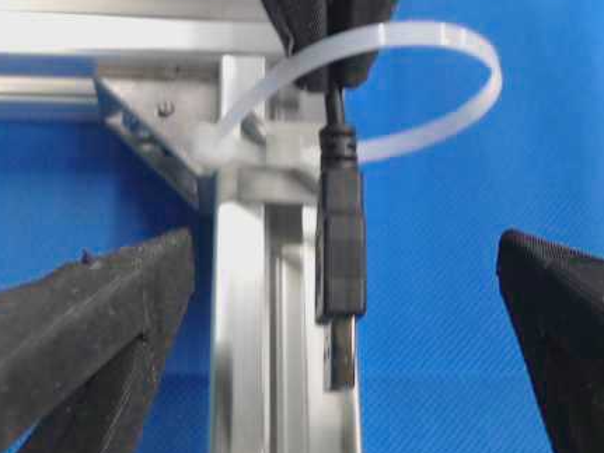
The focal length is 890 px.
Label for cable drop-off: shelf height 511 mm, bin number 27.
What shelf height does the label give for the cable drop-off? The label gives a shelf height of 511 mm.
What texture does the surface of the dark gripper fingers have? Fine ridges or lines
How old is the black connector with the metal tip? Can't tell from the photo.
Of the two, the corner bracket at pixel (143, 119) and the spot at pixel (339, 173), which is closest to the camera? In the comparison between the corner bracket at pixel (143, 119) and the spot at pixel (339, 173), the closer to the camera is the spot at pixel (339, 173).
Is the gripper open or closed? The gripper is open.
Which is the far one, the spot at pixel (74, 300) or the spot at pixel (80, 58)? In this photo, of the spot at pixel (74, 300) and the spot at pixel (80, 58), the more distant one is the spot at pixel (80, 58).
